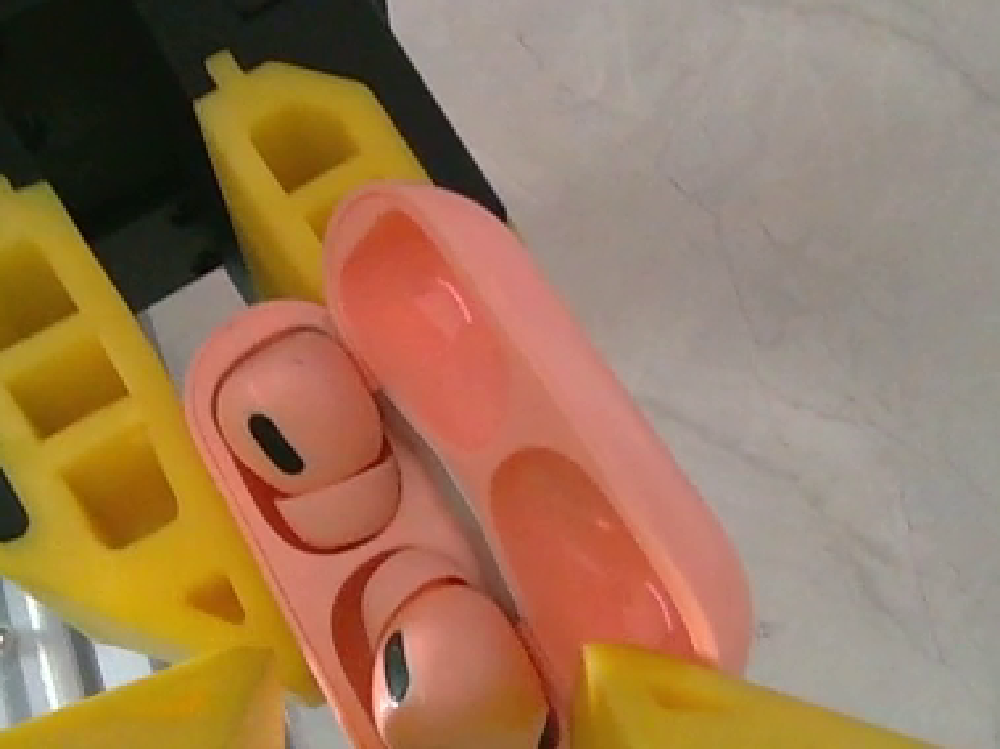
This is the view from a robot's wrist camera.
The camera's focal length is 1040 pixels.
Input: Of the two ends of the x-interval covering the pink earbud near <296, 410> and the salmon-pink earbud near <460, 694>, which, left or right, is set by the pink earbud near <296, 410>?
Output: left
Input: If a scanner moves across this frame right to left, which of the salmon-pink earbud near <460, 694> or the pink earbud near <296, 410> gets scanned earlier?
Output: the salmon-pink earbud
